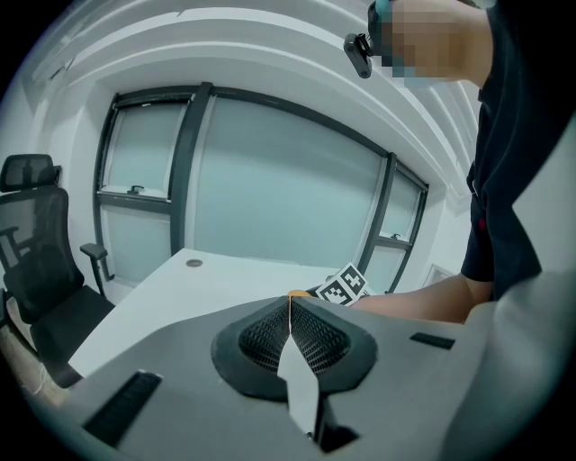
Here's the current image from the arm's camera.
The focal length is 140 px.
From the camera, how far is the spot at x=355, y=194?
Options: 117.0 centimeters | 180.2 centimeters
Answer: 117.0 centimeters
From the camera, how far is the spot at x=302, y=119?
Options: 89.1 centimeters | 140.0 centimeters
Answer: 89.1 centimeters
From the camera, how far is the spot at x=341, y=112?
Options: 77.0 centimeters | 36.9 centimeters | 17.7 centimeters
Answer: 77.0 centimeters
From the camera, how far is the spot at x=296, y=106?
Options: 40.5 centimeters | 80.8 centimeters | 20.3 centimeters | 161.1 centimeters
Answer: 80.8 centimeters
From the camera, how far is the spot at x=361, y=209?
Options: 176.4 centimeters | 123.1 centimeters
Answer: 123.1 centimeters
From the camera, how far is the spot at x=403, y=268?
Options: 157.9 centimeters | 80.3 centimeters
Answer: 157.9 centimeters
